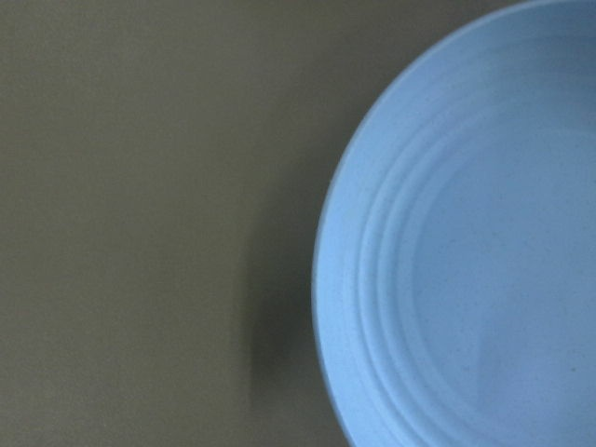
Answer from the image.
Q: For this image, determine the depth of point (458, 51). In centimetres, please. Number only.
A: 16.4
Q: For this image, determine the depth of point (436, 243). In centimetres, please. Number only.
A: 17.6
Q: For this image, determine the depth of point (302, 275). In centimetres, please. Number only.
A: 17.5
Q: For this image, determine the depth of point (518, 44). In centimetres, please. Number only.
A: 17.2
